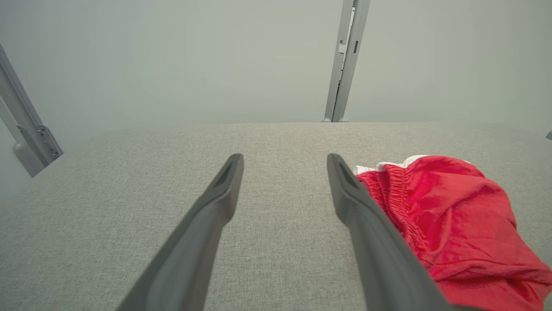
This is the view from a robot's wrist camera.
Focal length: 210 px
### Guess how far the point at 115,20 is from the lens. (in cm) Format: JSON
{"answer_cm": 54.2}

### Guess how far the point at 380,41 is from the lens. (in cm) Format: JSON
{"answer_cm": 63.6}

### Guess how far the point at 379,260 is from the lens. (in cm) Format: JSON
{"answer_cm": 6.0}

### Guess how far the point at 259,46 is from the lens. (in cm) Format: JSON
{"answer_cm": 61.5}

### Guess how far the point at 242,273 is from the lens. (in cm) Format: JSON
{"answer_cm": 18.5}

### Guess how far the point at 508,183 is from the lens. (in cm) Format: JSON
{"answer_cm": 29.3}

